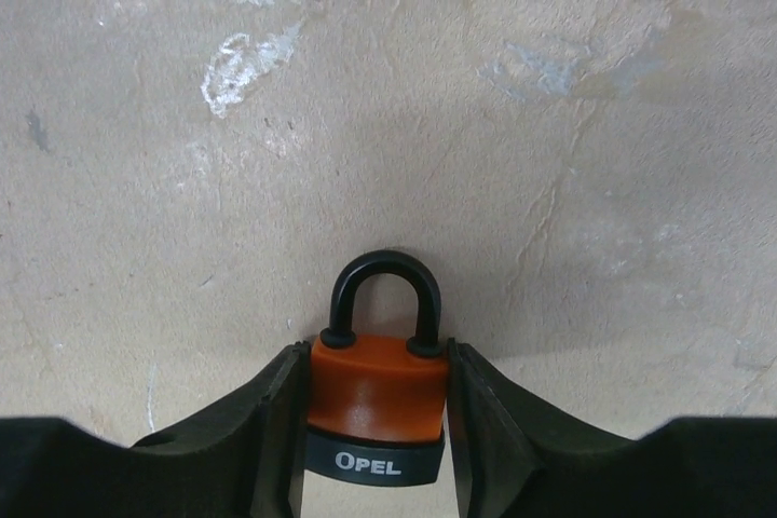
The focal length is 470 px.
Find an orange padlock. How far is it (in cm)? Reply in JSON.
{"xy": [380, 375], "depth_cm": 13.2}
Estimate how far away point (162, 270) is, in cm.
15.0
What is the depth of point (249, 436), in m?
0.08
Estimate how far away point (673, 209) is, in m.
0.13
